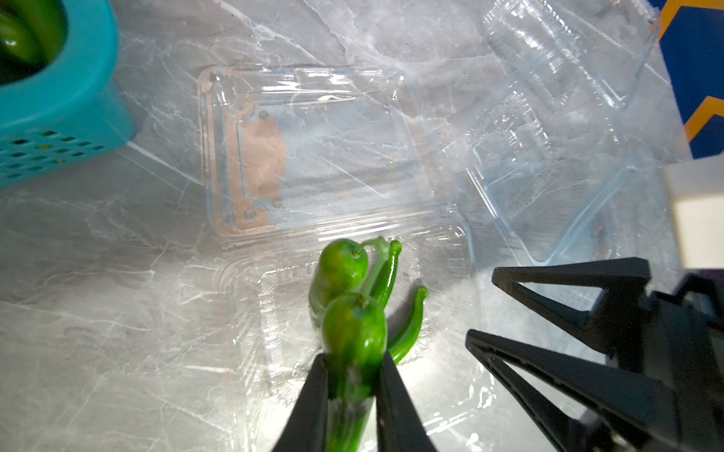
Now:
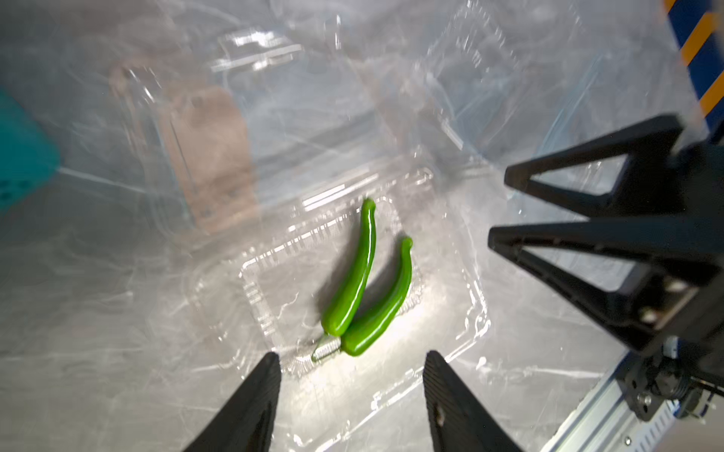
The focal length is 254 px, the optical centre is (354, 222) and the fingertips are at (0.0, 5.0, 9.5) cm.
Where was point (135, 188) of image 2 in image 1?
[188, 176]
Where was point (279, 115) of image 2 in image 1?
[330, 144]
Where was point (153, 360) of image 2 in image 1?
[152, 345]
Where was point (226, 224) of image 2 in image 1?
[260, 230]
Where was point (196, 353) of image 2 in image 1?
[195, 350]
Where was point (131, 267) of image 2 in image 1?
[161, 247]
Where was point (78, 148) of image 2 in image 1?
[150, 128]
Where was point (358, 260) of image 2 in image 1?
[372, 297]
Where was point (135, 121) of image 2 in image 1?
[209, 118]
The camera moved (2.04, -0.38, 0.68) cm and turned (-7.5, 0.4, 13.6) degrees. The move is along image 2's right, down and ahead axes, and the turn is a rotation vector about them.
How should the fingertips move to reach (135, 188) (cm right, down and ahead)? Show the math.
Match in image 1: (188, 176)
Lens distortion: small
Corrected for the turn = (188, 176) rotated by (7.5, -0.4, -13.6) degrees = (171, 183)
Parallax in x = 171 − 135 = 36 px
Pixels from centre = 171 − 354 = -183 px
Depth = (focal length × move right − pixels from centre × move ahead) / parallax = (254 × 2.04 − (-183) × 0.68) / 36 = (518.16 − (-124.44)) / 36 = 642.6 / 36 = 17.9 cm
Right of the camera ≈ -15.5 cm
Down from the camera ≈ -2.2 cm
From the fingertips = (right, down, depth) − fingertips = (-15.5, -2.2, 17.9) − (0.0, 5.0, 9.5) = (-15.5, -7.2, 8.4) cm
Between the fingers? no
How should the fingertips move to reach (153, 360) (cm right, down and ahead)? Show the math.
Match in image 1: (152, 345)
Lens distortion: small
Corrected for the turn = (152, 345) rotated by (7.5, -0.4, -13.6) degrees = (191, 348)
Parallax in x = 191 − 153 = 38 px
Pixels from centre = 191 − 354 = -163 px
Depth = (focal length × move right − pixels from centre × move ahead) / parallax = (254 × 2.04 − (-163) × 0.68) / 38 = (518.16 − (-110.84)) / 38 = 629 / 38 = 16.6 cm
Right of the camera ≈ -13.2 cm
Down from the camera ≈ 8.5 cm
From the fingertips = (right, down, depth) − fingertips = (-13.2, 8.5, 16.6) − (0.0, 5.0, 9.5) = (-13.2, 3.5, 7.1) cm
Between the fingers? no
